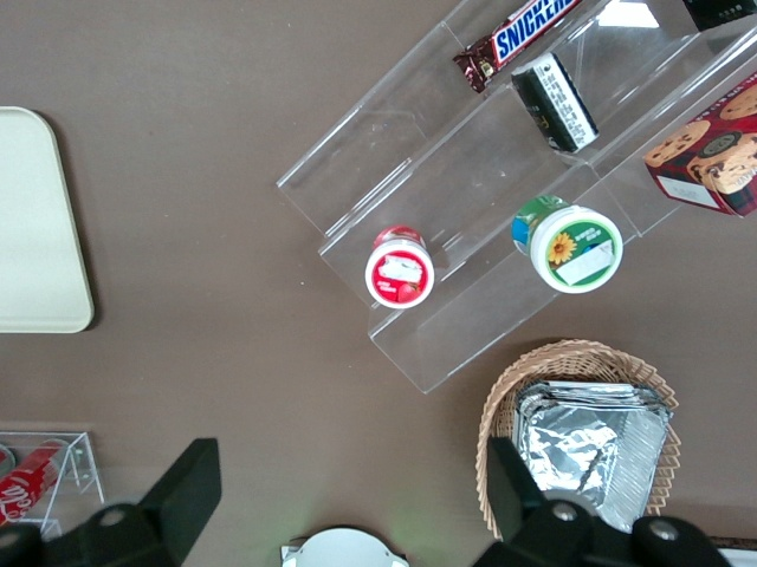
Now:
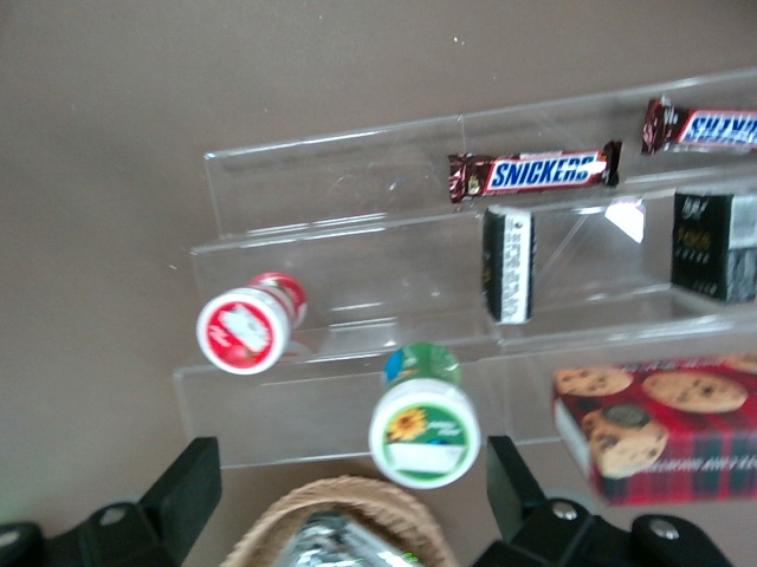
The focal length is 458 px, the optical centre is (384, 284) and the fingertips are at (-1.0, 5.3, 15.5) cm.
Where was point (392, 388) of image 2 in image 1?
[532, 237]
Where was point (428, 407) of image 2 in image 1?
[568, 228]
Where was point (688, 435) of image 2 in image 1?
out of view
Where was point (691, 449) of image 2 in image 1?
out of view
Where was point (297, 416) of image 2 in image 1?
[470, 313]
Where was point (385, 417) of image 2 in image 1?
[542, 254]
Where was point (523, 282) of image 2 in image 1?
[576, 108]
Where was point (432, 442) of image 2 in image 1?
[585, 250]
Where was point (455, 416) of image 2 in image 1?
[591, 221]
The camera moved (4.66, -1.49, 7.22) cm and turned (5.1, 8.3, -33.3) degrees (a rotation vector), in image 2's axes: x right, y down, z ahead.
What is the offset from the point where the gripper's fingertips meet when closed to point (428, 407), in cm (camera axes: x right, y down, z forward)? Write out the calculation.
Match in image 1: (568, 228)
Lens distortion: small
With the camera's turn undone = (568, 228) rotated by (-5.1, -8.3, 33.3) degrees = (488, 355)
Parallax in x = 488 - 428 = 60 px
Pixels from centre = 488 - 384 = 104 px
Depth = (focal length * move right - pixels from centre * move ahead) / parallax = (458 * 4.66 - 104 * 7.22) / 60 = (2134.28 - 750.88) / 60 = 1383.4 / 60 = 23.1 cm
Right of the camera = (x - centre x) * depth / focal length = (428 - 384) * 23.1 / 458 = 2.2 cm
Down from the camera = (y - centre y) * depth / focal length = (407 - 284) * 23.1 / 458 = 6.2 cm
From the fingertips = (right, down, depth) - fingertips = (2.2, 6.2, 23.1) - (-1.0, 5.3, 15.5) = (3.2, 0.9, 7.6) cm
Would the fingertips close on that exact spot? no
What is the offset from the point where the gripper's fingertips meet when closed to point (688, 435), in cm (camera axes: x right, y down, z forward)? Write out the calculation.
Match in image 1: out of view, so can't triangulate
Estimated depth ≈ 22.1 cm
Right of the camera ≈ 14.9 cm
Down from the camera ≈ 7.4 cm
From the fingertips = (right, down, depth) - fingertips = (14.9, 7.4, 22.1) - (-1.0, 5.3, 15.5) = (15.9, 2.1, 6.6) cm
Would the fingertips close on that exact spot? no
